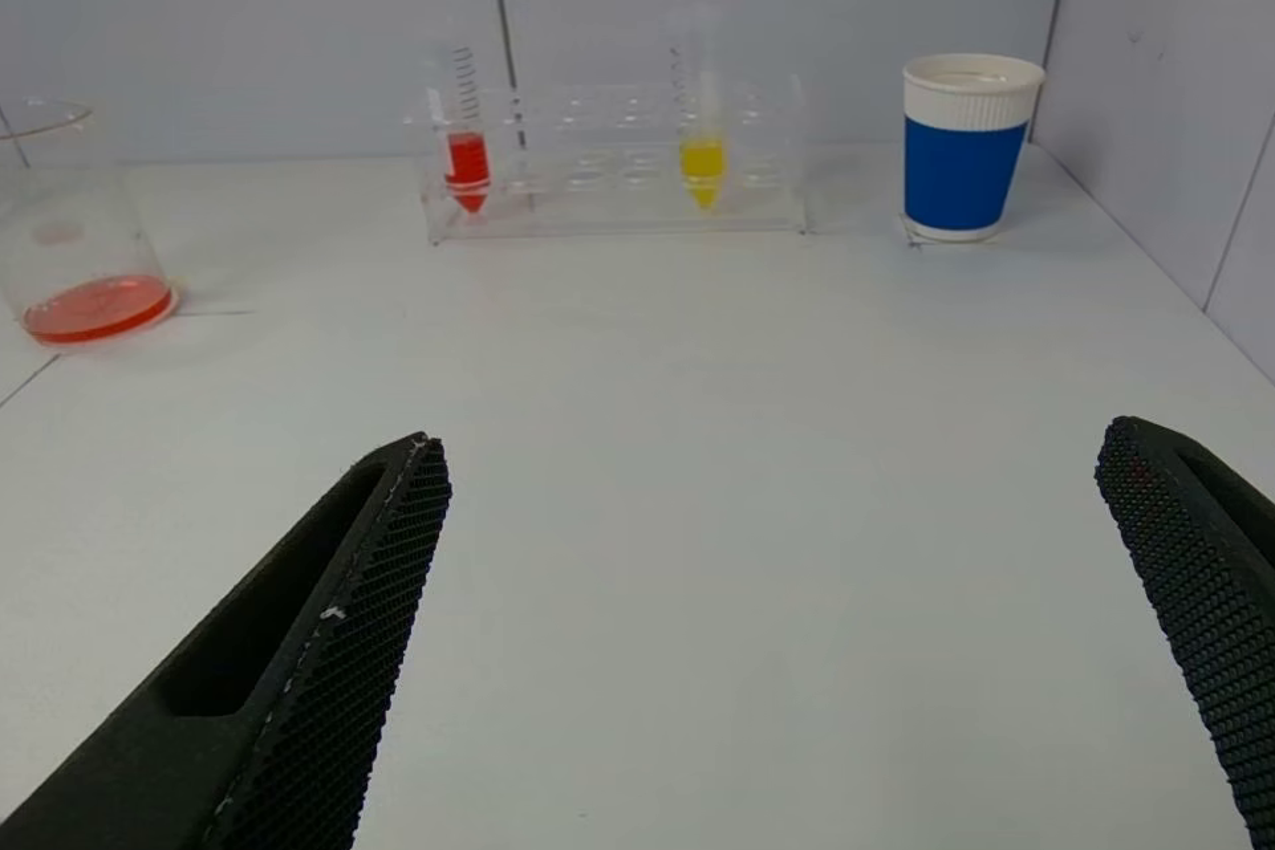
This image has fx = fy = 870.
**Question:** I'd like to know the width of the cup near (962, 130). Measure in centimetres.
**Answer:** Edge to edge, the cup near (962, 130) spans 6.4 cm.

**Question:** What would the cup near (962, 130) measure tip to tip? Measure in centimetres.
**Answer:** The span of the cup near (962, 130) along its longest direction is 11.0 cm.

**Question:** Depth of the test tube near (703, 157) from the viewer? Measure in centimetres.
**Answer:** The estimated depth of the test tube near (703, 157) from the camera is 51.7 cm.

